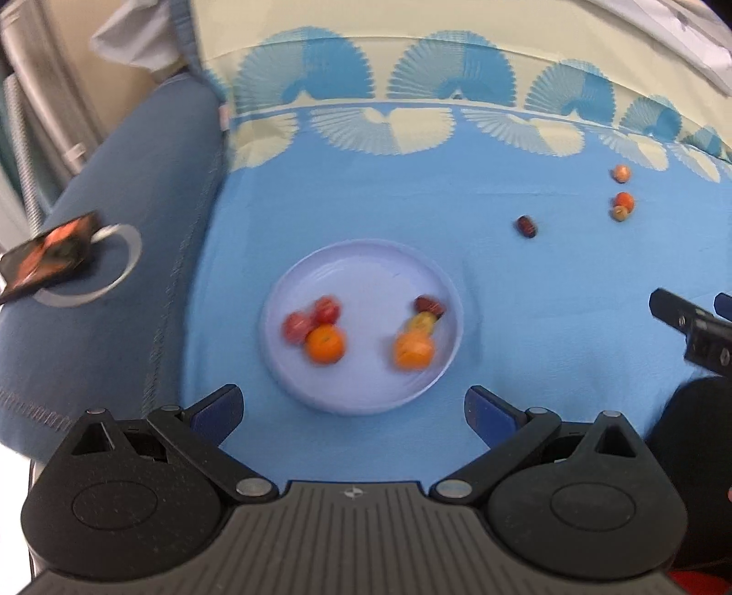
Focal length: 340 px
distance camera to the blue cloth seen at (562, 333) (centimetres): 33.8
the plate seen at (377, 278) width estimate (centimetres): 20.5
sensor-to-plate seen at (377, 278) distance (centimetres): 39.0
